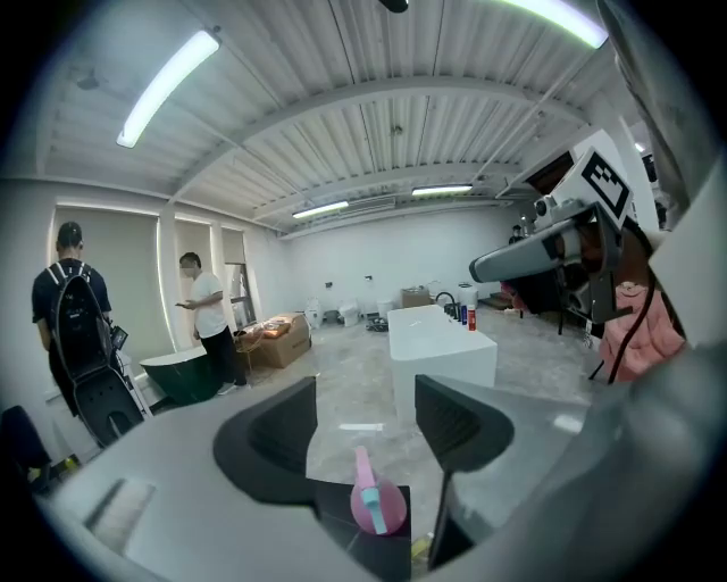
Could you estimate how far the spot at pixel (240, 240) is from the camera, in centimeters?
316 cm

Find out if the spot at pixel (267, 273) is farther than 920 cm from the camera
Nope

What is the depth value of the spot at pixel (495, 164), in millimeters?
2200 mm

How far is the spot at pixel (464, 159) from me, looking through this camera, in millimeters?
2226 mm

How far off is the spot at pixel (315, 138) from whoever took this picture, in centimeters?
160 cm

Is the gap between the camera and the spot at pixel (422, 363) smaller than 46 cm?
Nope

